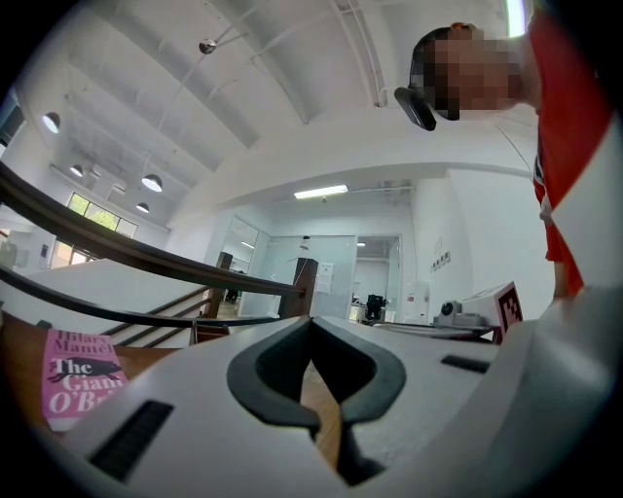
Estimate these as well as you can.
**Question:** I'm checking: the spot at pixel <246, 245> further than 500 cm from the camera? Write 1 for yes and 0 for no.
**Answer:** 0

**Question:** how far away is the spot at pixel <237, 311> from the camera in this shot
Use centimetres. Roughly is fine. Tell me briefly.
**Answer:** 349 cm, roughly.

**Question:** How far does the spot at pixel <237, 311> sit from the spot at pixel <186, 180>? Use centimetres. Roughly is fine. Answer in a sentence.
**Answer:** I'd say 462 cm.

**Question:** Depth reading at the spot at pixel <336, 236>? Use centimetres. Roughly is fine. Answer in a sentence.
**Answer:** It's 364 cm away.

**Question:** Report the depth value at the spot at pixel <335, 196>. Use centimetres. Roughly is fine. Tell me briefly.
**Answer:** Roughly 404 cm from the viewpoint.

**Question:** In this photo, does the spot at pixel <180, 211> lie less than 200 cm from the point the shot was taken from? Write 1 for yes and 0 for no.
**Answer:** 0

